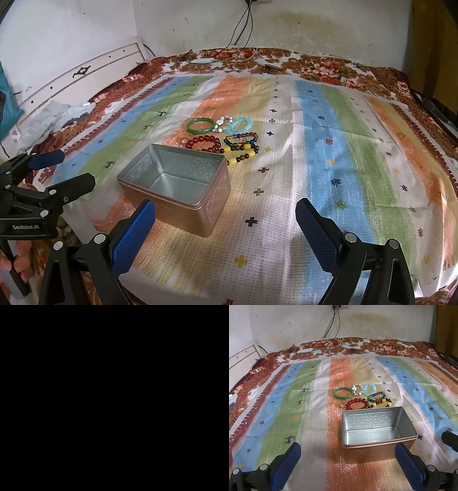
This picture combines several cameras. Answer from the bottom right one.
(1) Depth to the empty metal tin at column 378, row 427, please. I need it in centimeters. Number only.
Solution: 27.8
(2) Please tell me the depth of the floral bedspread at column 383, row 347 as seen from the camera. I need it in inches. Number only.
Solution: 36.9
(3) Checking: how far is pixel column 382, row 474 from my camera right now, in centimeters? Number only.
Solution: 18.1
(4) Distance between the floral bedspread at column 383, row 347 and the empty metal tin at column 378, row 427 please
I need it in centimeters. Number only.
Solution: 89.3
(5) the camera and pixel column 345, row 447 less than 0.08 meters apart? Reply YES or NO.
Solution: NO
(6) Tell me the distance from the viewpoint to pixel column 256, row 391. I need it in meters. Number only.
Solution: 0.503
